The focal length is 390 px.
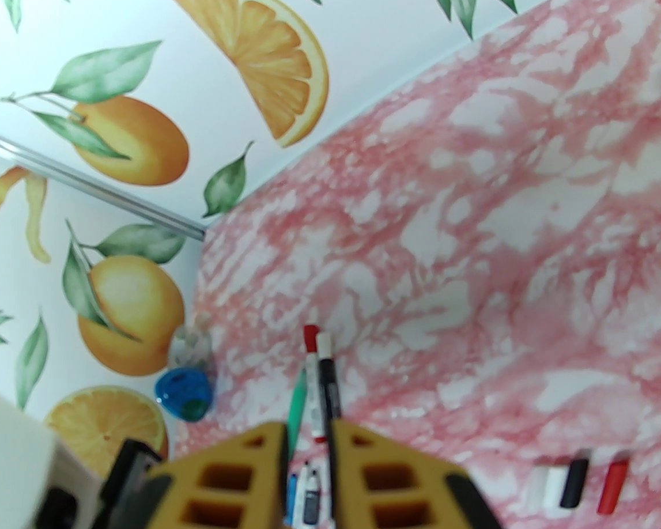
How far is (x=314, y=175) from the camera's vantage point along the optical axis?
1.920ft

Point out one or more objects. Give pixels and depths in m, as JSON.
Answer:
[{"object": "red-capped pen", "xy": [312, 394], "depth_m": 0.418}]

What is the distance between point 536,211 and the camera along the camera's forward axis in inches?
11.60

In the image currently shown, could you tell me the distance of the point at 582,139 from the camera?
27.0 cm

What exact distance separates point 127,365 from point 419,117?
740mm

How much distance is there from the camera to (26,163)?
2.072ft

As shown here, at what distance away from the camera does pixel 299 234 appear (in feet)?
1.842

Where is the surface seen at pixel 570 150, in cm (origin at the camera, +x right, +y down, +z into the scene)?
(21.6, -9.8, 27.9)

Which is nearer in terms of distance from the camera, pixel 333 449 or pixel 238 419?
pixel 333 449

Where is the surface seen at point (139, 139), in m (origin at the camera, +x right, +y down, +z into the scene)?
(-0.360, -0.237, 0.636)

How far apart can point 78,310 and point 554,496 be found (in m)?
0.850

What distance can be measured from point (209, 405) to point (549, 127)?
623 mm

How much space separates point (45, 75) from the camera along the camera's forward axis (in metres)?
0.457

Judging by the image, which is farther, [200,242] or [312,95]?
[200,242]

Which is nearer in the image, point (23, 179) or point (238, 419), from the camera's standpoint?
point (238, 419)

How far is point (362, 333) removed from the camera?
407 millimetres

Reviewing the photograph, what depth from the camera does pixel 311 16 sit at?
1.379ft

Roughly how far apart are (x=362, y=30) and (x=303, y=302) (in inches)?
14.66
